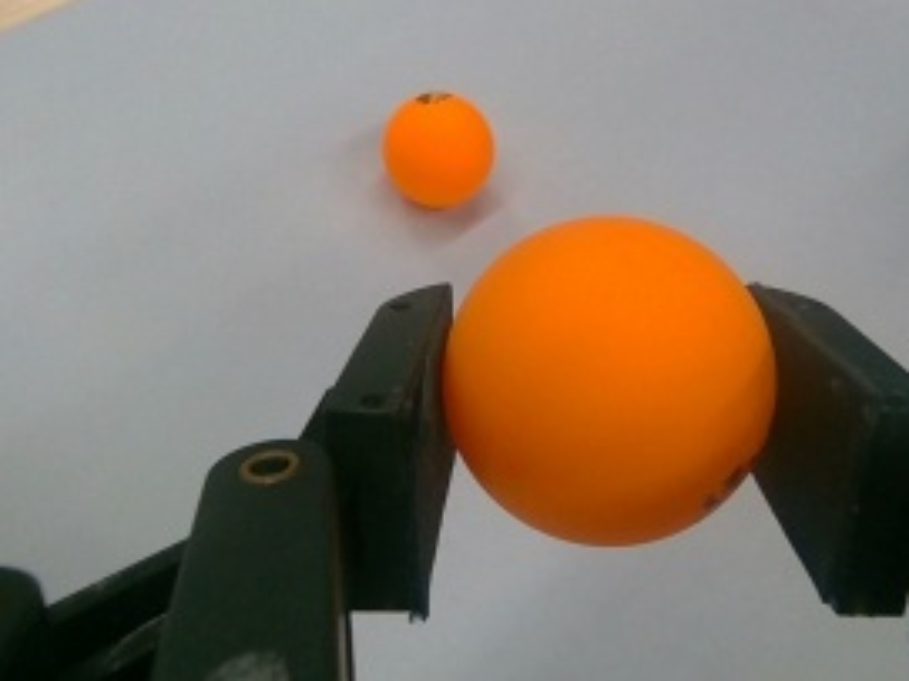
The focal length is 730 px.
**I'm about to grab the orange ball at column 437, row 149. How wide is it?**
3.7 centimeters.

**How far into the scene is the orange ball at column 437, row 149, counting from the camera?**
24.9 centimeters.

